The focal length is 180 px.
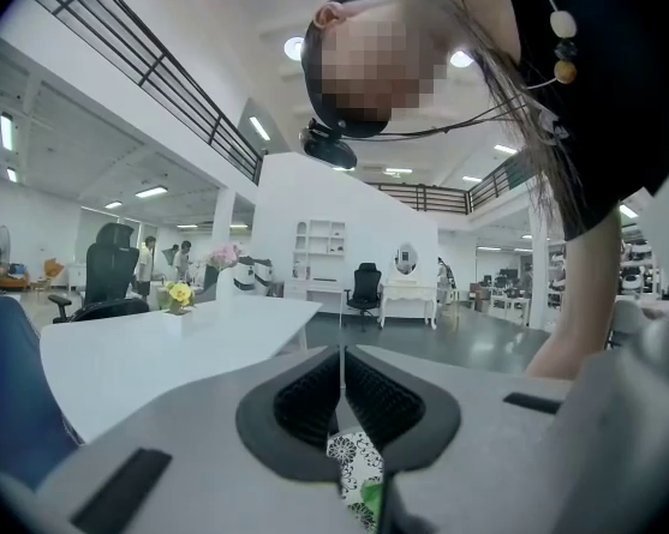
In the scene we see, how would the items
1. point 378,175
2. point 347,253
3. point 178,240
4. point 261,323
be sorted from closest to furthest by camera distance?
point 261,323
point 347,253
point 178,240
point 378,175

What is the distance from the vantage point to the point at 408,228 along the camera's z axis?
3301 millimetres

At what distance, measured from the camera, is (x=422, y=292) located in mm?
2879

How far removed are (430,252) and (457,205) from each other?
268.2 cm

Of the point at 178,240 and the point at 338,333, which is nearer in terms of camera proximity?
the point at 338,333

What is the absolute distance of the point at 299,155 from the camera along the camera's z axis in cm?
353.3

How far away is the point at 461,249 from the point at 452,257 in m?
0.514

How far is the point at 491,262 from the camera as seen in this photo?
6.184 m

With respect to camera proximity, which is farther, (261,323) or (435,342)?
(435,342)

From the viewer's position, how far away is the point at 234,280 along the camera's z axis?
2.317 m

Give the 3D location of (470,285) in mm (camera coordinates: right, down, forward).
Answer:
(4760, 675, 5484)

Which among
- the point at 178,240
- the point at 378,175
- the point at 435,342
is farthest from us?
the point at 378,175

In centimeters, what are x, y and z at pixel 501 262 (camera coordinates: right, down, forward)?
(719.3, -13.6, 615.7)

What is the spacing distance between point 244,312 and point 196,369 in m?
0.509

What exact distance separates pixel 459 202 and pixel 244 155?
5954 millimetres

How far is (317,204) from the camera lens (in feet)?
11.222

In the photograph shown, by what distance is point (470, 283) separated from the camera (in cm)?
554.7

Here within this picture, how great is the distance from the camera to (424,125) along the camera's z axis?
4.519 meters

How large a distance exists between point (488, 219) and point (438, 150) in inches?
139.29

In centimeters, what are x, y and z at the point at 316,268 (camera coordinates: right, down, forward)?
(-33.7, 2.4, 338.1)

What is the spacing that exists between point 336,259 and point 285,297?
115.4cm

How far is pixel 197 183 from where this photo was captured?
2879 millimetres

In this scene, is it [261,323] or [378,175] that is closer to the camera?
[261,323]
